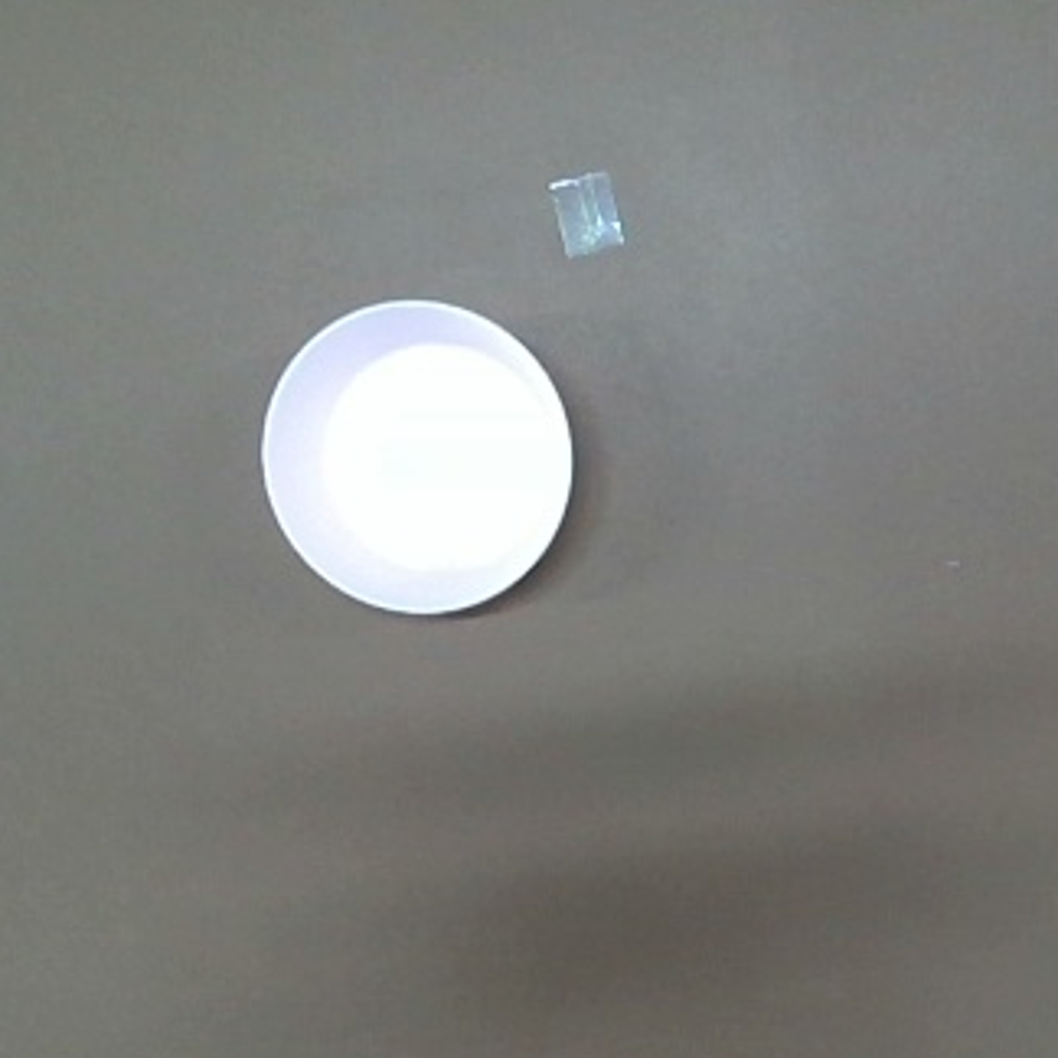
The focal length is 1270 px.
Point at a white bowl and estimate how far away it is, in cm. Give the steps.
Position in the image: (419, 455)
Opposite edges: (416, 302), (416, 612)
Size in pixels = 612 - 302 = 310 px
Real size ≈ 12.5 cm
Distance = focal length * real size / size in pixels = 1270 * 12.5 / 310 = 51.2 cm
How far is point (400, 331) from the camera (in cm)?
51.1
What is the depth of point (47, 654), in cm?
54.2
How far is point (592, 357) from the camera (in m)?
0.520
